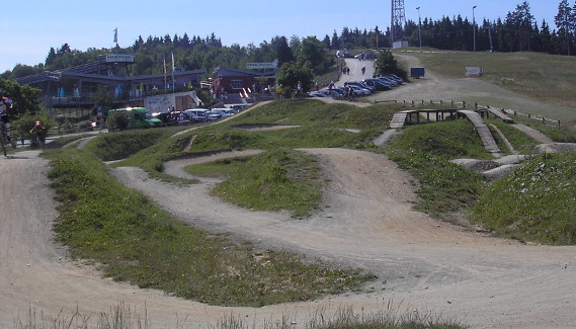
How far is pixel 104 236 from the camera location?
47.7 ft

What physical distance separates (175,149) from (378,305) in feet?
103

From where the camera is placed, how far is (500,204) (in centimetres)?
1888

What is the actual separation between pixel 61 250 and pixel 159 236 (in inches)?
85.8

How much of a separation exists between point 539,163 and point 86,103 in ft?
208

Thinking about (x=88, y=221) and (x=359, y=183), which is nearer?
(x=88, y=221)

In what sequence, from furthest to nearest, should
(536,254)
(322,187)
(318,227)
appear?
(322,187)
(318,227)
(536,254)

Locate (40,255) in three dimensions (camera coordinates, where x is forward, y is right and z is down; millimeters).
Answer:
(13179, -4863, 1790)

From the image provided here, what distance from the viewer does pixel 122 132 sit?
1852 inches

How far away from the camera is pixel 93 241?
14.2 metres

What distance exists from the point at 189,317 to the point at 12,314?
7.66 ft

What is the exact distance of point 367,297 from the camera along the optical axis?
10.4 m

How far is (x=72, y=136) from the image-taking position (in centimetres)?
4692

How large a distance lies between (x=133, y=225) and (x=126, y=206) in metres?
1.33

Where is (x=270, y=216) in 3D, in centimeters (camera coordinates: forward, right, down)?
(1825, -47, 143)

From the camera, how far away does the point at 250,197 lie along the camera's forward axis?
20828mm

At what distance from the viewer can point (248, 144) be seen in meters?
38.8

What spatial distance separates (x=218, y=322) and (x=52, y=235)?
26.2 ft

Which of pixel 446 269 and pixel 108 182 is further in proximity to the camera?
pixel 108 182

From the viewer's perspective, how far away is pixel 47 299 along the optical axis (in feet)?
32.7

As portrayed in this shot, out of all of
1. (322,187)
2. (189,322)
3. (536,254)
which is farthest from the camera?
(322,187)

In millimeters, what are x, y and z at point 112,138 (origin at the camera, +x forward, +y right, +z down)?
(43560, -11514, -1747)

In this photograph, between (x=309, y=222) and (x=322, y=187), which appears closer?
(x=309, y=222)
